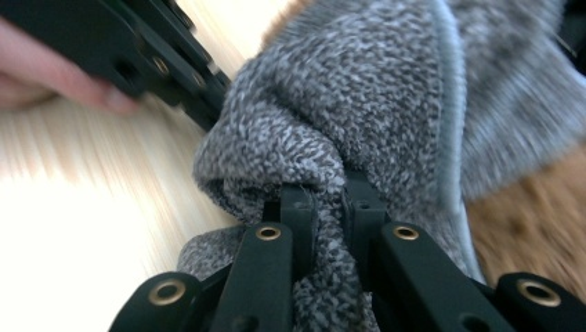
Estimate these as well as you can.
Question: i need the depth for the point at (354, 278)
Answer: 7.6 centimeters or so.

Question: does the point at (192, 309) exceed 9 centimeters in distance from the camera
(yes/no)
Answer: No.

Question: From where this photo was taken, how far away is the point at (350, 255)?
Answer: The depth is 7.9 centimeters.

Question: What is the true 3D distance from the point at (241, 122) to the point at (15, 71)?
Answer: Approximately 9.0 centimeters.

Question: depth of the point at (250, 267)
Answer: It's roughly 6.0 centimeters from the lens.

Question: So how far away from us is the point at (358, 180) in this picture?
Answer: Depth: 9.1 centimeters.

